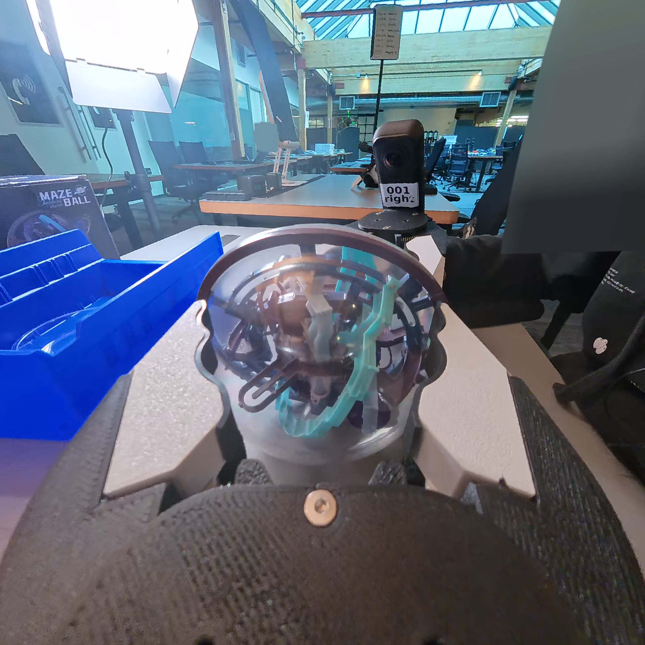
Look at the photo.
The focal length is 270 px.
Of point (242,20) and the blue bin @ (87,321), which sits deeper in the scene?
point (242,20)
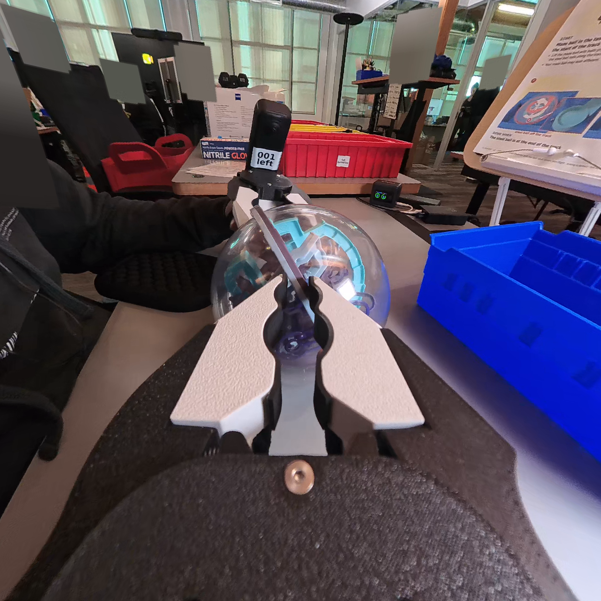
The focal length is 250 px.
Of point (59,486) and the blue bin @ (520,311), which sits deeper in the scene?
blue bin @ (520,311)
